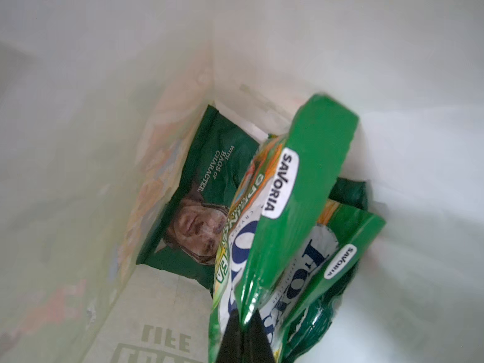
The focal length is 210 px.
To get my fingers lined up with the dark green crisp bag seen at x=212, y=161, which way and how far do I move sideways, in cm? Probably 3.9 centimeters to the left.
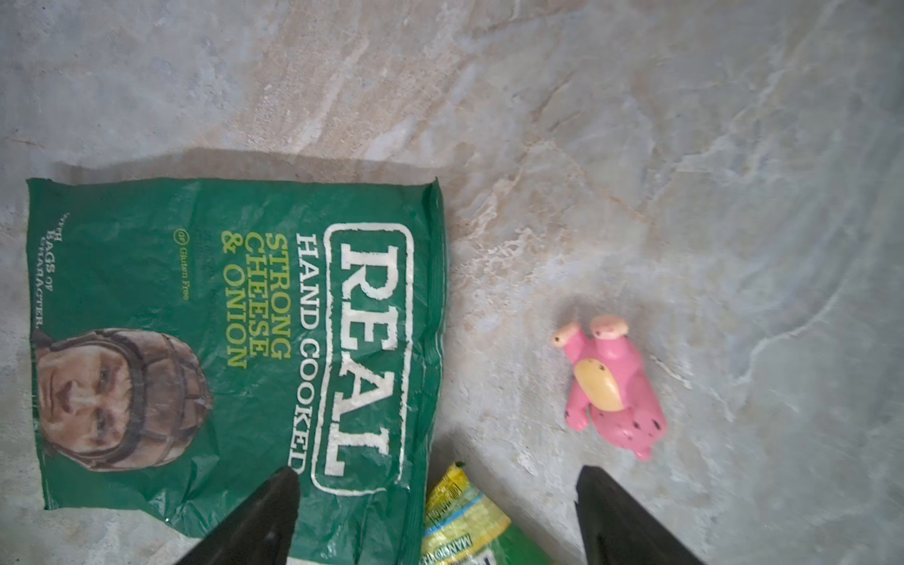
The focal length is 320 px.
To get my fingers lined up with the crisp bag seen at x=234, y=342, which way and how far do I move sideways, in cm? Probably 12.3 centimeters to the left.
